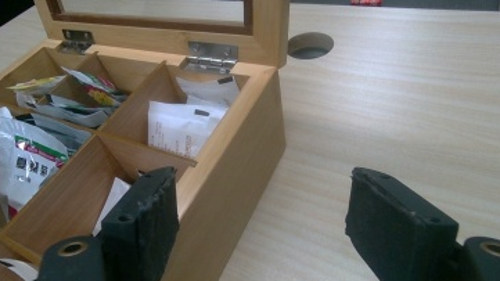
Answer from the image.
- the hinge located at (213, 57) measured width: 0.7 inches
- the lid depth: 8.2 inches
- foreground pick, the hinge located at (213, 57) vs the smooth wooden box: the smooth wooden box
